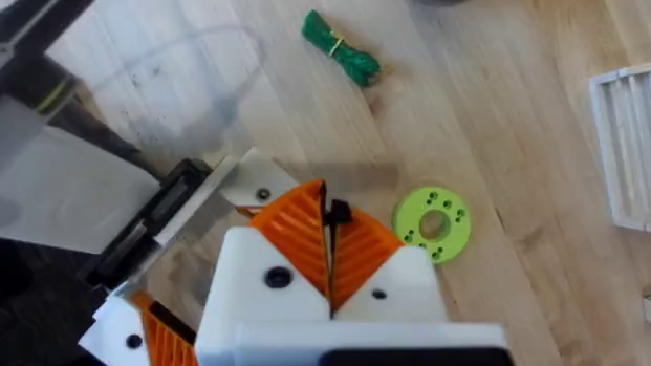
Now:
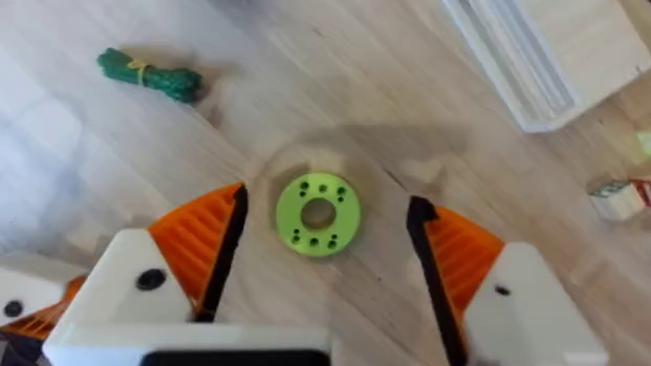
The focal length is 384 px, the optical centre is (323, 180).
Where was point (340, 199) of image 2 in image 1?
[457, 219]
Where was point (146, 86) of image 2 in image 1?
[332, 56]
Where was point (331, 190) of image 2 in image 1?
[453, 208]
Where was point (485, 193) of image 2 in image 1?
[566, 261]
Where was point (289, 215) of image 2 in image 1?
[410, 216]
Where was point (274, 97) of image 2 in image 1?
[430, 110]
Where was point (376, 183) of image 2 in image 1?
[484, 216]
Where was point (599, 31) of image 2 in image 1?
out of view
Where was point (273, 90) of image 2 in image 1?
[432, 104]
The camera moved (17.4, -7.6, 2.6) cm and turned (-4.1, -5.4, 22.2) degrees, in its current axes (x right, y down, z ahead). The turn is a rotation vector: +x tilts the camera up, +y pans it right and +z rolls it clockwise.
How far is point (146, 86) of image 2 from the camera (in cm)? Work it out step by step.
Same point in image 1: (332, 56)
Lens distortion: small
With the camera's turn undone = (332, 56) rotated by (4.1, 5.4, -22.2) degrees = (314, 24)
Parallax in x = 314 - 146 = 168 px
Pixels from centre = 314 - 323 = -9 px
Depth = (focal length * move right - pixels from centre * move ahead) / parallax = (384 * 17.4 - (-9) * 2.6) / 168 = (6681.6 - (-23.4)) / 168 = 6705 / 168 = 39.9 cm
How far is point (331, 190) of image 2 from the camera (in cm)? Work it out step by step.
Same point in image 1: (453, 208)
Lens distortion: small
With the camera's turn undone = (453, 208) rotated by (4.1, 5.4, -22.2) degrees = (490, 121)
Parallax in x = 490 - 331 = 159 px
Pixels from centre = 490 - 323 = 167 px
Depth = (focal length * move right - pixels from centre * move ahead) / parallax = (384 * 17.4 - 167 * 2.6) / 159 = (6681.6 - 434.2) / 159 = 6247.4 / 159 = 39.3 cm
